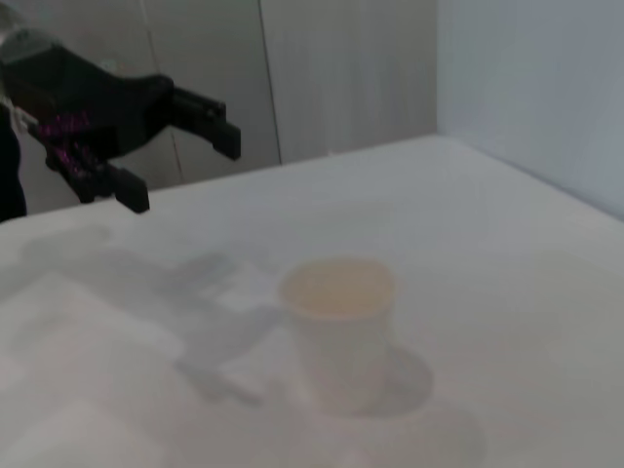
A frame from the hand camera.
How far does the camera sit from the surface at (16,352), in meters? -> 0.469
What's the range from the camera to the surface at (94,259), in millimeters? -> 596
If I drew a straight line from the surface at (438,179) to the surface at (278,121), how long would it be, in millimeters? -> 1380
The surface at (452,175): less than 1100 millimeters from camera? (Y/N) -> Y
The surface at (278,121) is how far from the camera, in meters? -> 2.030
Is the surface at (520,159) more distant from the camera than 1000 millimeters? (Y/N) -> N
